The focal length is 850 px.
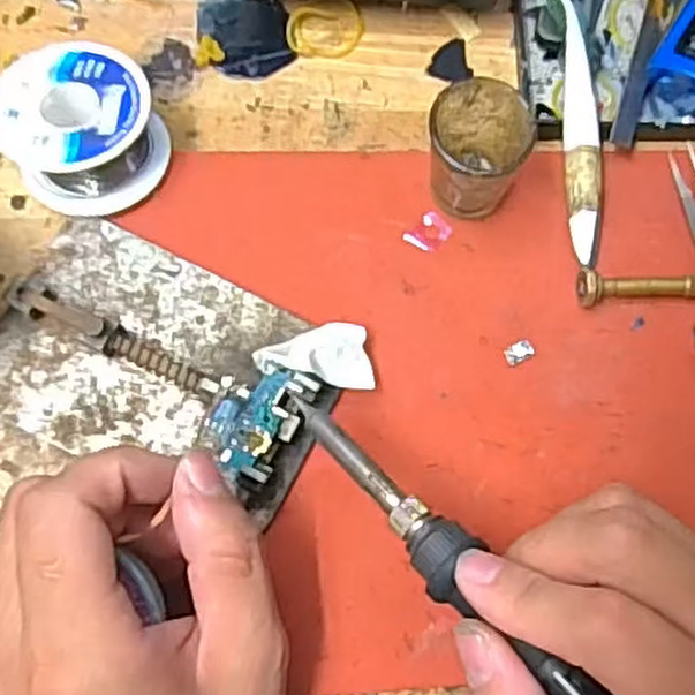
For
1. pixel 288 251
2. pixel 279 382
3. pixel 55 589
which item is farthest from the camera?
pixel 288 251

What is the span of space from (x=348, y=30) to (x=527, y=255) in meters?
0.119

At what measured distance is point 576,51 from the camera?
1.075 feet

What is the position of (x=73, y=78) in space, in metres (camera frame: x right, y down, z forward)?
(-0.095, -0.094, 0.323)

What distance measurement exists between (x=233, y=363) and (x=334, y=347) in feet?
0.124

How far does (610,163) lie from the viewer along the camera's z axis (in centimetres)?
34.1

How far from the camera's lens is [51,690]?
21.8cm

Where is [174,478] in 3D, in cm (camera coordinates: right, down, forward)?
(-5.0, 3.9, 25.7)

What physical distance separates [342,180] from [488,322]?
7.9cm

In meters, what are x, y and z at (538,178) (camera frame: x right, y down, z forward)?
(0.076, -0.067, 0.334)

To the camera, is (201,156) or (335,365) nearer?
(335,365)

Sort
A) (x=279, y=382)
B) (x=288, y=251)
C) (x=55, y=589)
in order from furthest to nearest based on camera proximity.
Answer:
(x=288, y=251)
(x=279, y=382)
(x=55, y=589)

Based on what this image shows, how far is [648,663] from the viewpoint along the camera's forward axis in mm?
203

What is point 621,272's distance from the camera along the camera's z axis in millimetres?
329

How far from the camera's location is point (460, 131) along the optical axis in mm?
315

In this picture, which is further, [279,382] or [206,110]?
[206,110]

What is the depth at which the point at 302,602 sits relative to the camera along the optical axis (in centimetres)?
29.6

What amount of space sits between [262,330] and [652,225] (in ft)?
0.527

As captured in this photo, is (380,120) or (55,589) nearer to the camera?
(55,589)

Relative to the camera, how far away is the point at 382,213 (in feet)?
1.097

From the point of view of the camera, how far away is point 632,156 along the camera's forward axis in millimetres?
341

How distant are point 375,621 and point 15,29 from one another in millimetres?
267

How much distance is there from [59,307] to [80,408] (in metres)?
0.038
